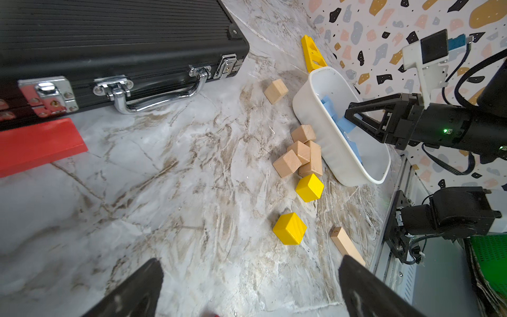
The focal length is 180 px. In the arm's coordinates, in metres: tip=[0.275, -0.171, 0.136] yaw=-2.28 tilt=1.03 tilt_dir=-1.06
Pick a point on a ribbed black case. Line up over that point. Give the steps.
Ribbed black case: pixel (85, 41)
Going straight down, the gripper lands at: (192, 263)
Error right in the picture ≈ -0.130 m
Error up in the picture ≈ 0.159 m
Picture right, in the arm's axes = (cos(yaw), sin(yaw)) = (cos(-2.28), sin(-2.28)) = (-0.651, -0.759)
Picture up, in the arm's axes = (-sin(yaw), cos(yaw)) = (0.759, -0.651)
Move = error right * picture right + error up * picture up = -0.130 * (-0.651, -0.759) + 0.159 * (0.759, -0.651) = (0.205, -0.005) m
Target = tip + move = (0.275, -0.171) + (0.205, -0.005) = (0.480, -0.176) m
Distance to move = sqrt(0.205^2 + (-0.005)^2) = 0.205 m
Already lined up (within 0.02 m)? 0.205 >= 0.02, so no
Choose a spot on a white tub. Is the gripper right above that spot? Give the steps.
White tub: pixel (324, 83)
Going straight down, the gripper lands at: (192, 263)
Error right in the picture ≈ 0.248 m
Error up in the picture ≈ 0.354 m
Picture right, in the arm's axes = (cos(yaw), sin(yaw)) = (cos(-2.28), sin(-2.28)) = (-0.651, -0.759)
Picture up, in the arm's axes = (-sin(yaw), cos(yaw)) = (0.759, -0.651)
Move = error right * picture right + error up * picture up = 0.248 * (-0.651, -0.759) + 0.354 * (0.759, -0.651) = (0.107, -0.419) m
Target = tip + move = (0.275, -0.171) + (0.107, -0.419) = (0.382, -0.590) m
Distance to move = sqrt(0.107^2 + (-0.419)^2) = 0.432 m
Lined up (within 0.02 m)? 0.432 >= 0.02, so no
